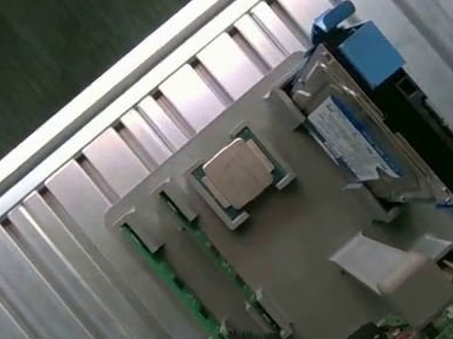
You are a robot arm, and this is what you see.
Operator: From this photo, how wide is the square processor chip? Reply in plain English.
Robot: The square processor chip: about 4.9 centimetres.
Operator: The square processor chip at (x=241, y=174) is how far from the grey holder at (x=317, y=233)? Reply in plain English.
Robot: About 7.6 centimetres.
